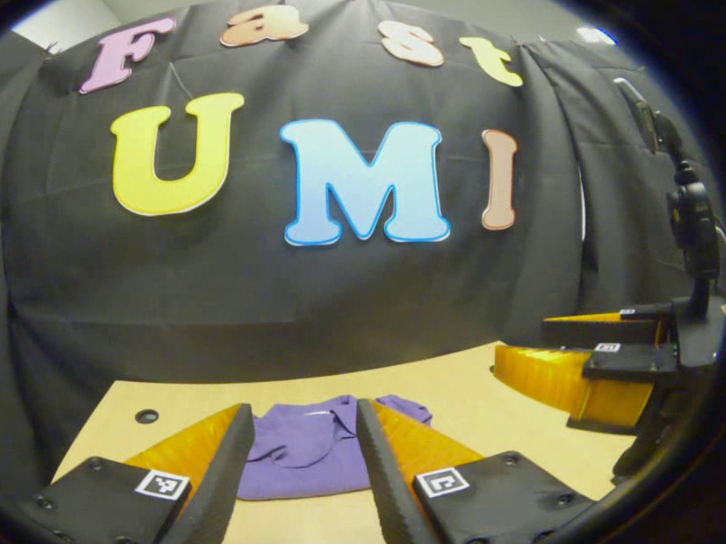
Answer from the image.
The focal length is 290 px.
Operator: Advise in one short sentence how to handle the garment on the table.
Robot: Grip the fabric gently by its edges so it doesn't snag or stretch.
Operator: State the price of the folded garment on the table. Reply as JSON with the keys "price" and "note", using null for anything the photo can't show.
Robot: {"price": null, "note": "The photo can't show the garment's price."}
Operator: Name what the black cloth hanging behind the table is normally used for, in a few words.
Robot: Serving as a backdrop or curtain
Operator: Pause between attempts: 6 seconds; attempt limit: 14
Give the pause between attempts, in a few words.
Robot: 6 seconds
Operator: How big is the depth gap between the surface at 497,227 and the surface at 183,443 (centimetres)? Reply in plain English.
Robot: Depth-wise, the surface at 497,227 exceeds the surface at 183,443 by 71.4 centimetres.
